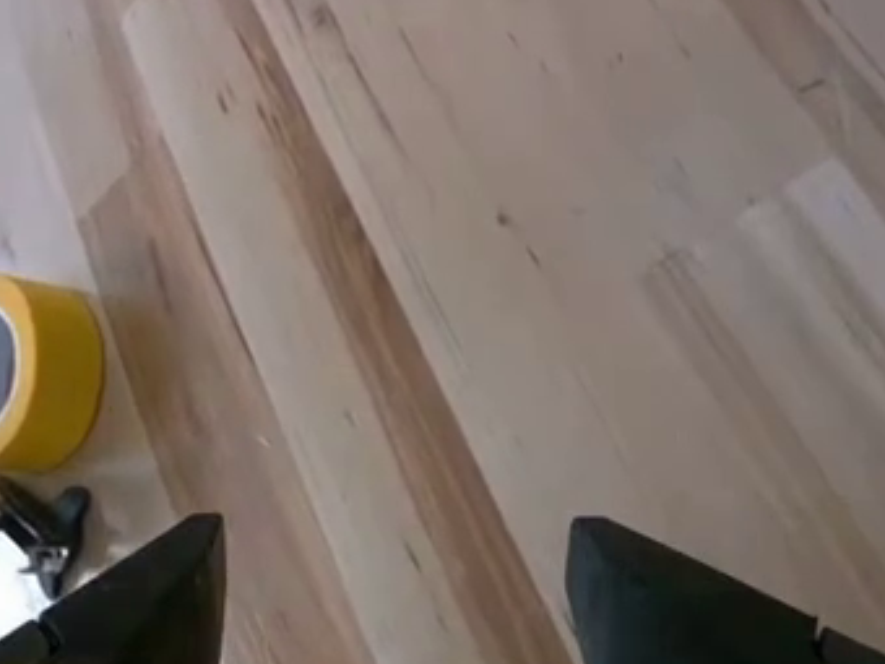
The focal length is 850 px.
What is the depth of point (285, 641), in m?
0.214
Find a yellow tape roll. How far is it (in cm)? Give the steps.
Pixel: (14, 347)
Edge pixels: (0, 469), (24, 283)
Size in the image = √((24 - 0)² + (469 - 283)²) = 188 px
Actual size ≈ 5.6 cm
Distance from the camera = focal length × actual size / size in the image = 850 × 5.6 / 188 = 25.3 cm
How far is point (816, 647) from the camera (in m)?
0.070
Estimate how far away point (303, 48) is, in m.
0.226
